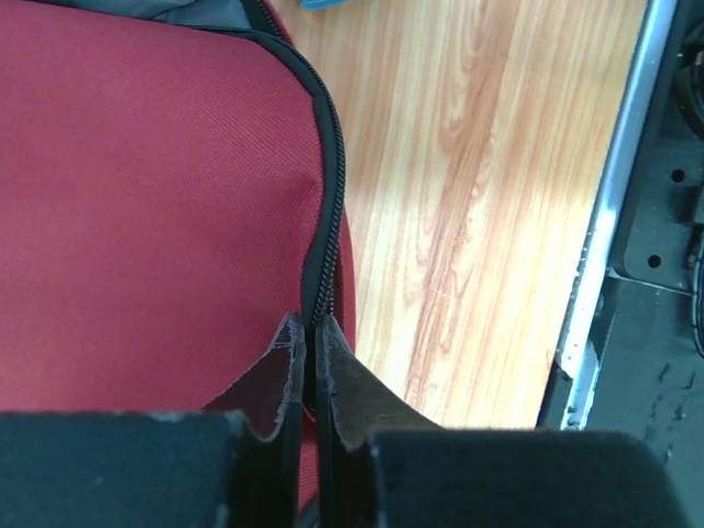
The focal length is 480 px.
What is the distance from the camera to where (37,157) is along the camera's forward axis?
17.5 cm

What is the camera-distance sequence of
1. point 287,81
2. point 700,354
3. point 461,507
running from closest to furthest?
point 461,507, point 287,81, point 700,354

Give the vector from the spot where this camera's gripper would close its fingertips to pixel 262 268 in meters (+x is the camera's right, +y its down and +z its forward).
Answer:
(-0.021, -0.017, 0.029)

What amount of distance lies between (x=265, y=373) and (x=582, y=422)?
0.20 meters

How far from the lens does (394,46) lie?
0.743 feet

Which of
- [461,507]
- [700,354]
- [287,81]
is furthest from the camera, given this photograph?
[700,354]

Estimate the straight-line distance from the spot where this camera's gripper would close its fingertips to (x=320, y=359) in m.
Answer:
0.04

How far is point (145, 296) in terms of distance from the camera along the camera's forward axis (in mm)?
181

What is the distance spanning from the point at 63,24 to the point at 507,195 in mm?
201

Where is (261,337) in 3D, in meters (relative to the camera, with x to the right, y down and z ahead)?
(-0.035, 0.028, 0.181)

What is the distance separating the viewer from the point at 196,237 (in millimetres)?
178

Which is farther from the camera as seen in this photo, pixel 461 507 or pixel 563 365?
pixel 563 365

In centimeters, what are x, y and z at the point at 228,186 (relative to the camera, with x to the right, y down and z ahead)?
(-4.5, -2.8, 17.0)

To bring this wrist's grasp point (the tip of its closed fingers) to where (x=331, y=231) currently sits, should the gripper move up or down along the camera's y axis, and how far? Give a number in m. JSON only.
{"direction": "up", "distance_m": 0.029}

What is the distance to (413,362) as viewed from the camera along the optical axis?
237mm

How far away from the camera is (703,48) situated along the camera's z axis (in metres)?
0.22

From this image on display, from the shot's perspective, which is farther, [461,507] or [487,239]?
[487,239]

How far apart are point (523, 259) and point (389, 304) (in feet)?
0.22

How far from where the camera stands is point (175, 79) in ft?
0.54

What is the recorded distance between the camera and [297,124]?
16.1 centimetres

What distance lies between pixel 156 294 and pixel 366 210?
0.10 m

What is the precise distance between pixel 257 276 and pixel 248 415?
0.11 meters

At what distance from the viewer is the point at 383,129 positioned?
22.9 centimetres

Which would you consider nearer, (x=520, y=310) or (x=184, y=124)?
(x=184, y=124)

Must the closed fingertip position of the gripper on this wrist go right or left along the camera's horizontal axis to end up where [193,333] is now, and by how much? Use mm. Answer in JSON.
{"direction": "left", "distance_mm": 49}

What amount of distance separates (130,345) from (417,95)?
170mm

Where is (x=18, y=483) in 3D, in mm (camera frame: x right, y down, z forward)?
(-22, 14, 29)
